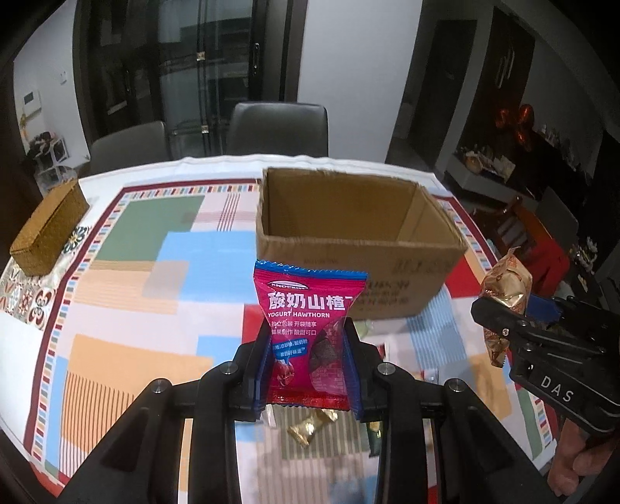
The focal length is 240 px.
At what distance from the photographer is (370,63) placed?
2.948 feet

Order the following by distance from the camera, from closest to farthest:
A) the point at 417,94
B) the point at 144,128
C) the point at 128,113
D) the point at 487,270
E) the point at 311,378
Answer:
the point at 311,378 → the point at 487,270 → the point at 144,128 → the point at 128,113 → the point at 417,94

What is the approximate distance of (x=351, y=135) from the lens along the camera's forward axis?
1254mm

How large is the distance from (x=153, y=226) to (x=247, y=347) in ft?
1.487

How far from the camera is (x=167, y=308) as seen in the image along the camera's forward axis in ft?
1.010

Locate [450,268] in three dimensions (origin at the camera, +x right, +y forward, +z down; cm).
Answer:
(17.0, 24.7, 0.6)

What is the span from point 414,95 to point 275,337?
3.761m

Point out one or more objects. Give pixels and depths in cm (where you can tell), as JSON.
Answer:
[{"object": "woven box", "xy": [50, 228]}, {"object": "hawthorn packet", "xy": [308, 333], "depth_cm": 10.0}, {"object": "cardboard box", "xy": [359, 247], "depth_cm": 21.2}, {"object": "tablecloth", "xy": [128, 279], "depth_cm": 32.8}]

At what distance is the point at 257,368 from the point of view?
76 millimetres

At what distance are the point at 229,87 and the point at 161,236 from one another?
4.001ft

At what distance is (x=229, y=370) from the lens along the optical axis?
7.3 cm

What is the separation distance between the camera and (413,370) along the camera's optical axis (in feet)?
0.933

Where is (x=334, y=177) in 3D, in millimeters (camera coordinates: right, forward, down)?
(38, 311, -118)

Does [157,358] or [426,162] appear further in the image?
[426,162]

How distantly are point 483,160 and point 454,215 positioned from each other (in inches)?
78.63

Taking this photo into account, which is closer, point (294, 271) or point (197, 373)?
point (294, 271)

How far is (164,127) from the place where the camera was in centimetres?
61.3

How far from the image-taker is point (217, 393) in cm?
6.1
